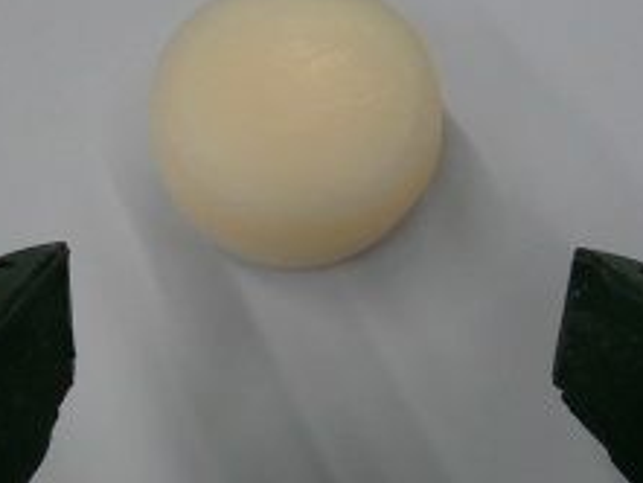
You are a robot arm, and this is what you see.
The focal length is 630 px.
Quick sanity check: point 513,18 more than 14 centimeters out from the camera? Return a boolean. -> true
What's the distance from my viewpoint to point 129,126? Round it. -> about 17 centimeters
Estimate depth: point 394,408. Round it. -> about 14 centimeters
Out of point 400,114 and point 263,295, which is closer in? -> point 400,114
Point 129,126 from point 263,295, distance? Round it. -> about 6 centimeters
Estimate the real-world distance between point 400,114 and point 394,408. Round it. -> about 6 centimeters
